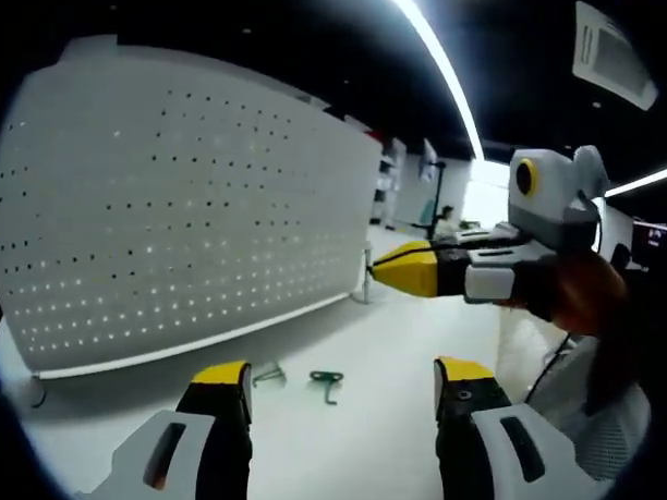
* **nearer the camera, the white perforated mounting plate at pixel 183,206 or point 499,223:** point 499,223
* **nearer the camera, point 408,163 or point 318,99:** point 318,99
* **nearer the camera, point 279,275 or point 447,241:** point 447,241
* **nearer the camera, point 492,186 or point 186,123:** point 186,123
